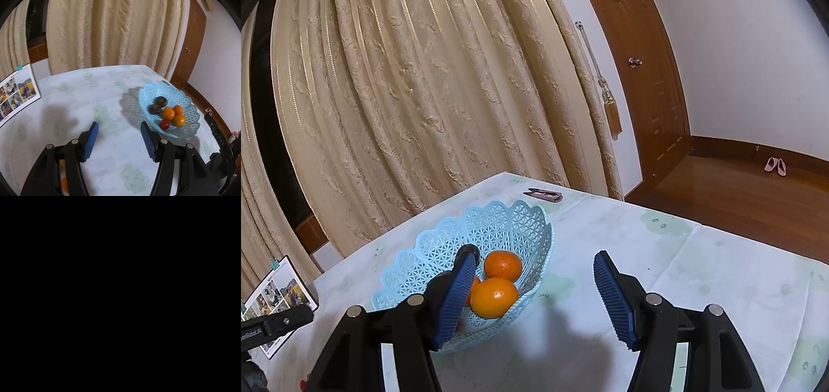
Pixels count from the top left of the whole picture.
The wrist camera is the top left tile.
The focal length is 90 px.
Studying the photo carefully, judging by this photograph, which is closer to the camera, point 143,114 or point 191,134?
point 191,134

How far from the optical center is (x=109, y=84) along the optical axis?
1.196 ft

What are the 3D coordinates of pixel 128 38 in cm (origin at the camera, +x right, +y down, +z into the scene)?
(7.6, -50.3, 65.4)

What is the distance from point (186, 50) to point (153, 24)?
1.048m

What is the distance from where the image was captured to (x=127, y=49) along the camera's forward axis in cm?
72.1

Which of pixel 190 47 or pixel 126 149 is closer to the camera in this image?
pixel 126 149

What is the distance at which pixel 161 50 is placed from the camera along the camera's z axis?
778mm

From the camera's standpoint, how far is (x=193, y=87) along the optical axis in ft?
6.061

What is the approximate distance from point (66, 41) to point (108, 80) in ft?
1.353

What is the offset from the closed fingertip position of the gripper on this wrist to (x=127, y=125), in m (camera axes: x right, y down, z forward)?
(0.020, 0.033, 0.107)

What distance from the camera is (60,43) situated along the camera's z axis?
42.2 centimetres

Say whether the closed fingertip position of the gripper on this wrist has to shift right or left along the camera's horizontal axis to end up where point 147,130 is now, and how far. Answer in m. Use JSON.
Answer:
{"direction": "right", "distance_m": 0.031}

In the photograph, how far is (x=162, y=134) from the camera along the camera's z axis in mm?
220

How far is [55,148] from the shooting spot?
6.2 cm

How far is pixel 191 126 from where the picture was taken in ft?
0.672

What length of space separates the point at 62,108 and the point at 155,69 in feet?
3.114

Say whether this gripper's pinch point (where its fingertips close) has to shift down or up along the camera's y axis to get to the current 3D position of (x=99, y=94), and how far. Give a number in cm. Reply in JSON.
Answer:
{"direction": "up", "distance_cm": 5.1}

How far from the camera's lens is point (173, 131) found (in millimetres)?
222

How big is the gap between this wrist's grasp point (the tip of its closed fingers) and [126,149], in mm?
98

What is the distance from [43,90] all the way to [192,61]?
2400mm

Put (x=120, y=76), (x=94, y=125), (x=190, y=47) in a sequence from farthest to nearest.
(x=190, y=47) > (x=120, y=76) > (x=94, y=125)

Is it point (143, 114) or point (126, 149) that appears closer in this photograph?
point (126, 149)

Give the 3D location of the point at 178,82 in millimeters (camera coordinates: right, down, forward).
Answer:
(1289, -374, 1713)

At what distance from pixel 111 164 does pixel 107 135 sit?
7.3cm

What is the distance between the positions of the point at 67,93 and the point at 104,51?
0.394m

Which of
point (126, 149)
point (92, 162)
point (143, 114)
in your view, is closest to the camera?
point (92, 162)

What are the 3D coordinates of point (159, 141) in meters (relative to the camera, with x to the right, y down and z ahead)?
(0.038, 0.039, 0.075)
